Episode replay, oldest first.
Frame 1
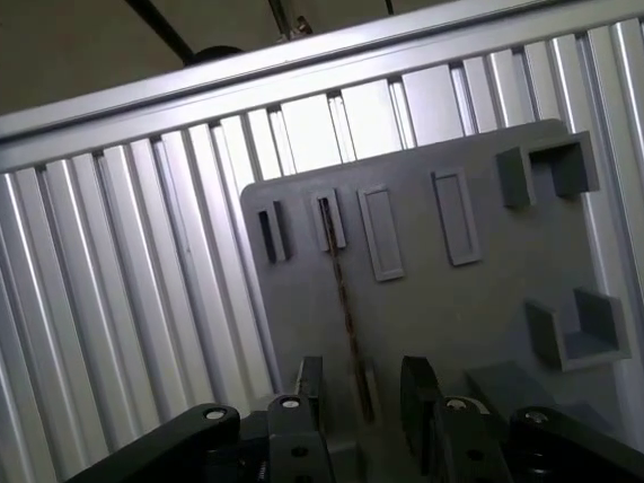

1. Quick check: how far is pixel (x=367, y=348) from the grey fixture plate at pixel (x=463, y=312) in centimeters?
Approximately 6.4 centimeters.
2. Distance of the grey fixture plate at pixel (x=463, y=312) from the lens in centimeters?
Approximately 27.7 centimeters.
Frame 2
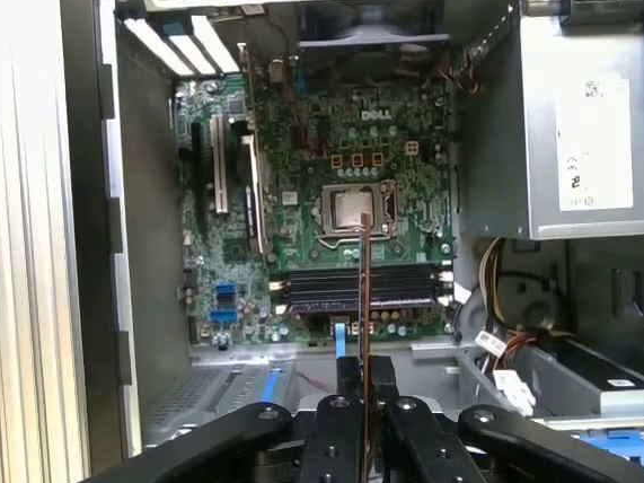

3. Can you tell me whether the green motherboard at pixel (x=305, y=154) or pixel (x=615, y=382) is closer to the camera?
Pixel (x=615, y=382).
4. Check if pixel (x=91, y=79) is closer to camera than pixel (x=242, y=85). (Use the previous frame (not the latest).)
Nope.
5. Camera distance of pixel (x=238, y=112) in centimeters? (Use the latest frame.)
Approximately 40.1 centimeters.
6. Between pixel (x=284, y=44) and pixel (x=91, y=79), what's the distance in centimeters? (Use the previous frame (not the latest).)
Approximately 100.3 centimeters.
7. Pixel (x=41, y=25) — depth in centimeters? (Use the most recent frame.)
Approximately 41.7 centimeters.
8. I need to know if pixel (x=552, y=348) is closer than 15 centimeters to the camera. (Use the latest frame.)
Nope.
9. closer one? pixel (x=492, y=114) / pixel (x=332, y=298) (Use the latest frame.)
Pixel (x=492, y=114).
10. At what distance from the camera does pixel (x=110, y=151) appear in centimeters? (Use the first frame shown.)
Approximately 28.9 centimeters.
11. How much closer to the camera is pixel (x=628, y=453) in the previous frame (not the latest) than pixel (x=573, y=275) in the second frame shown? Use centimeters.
30.1 centimeters.
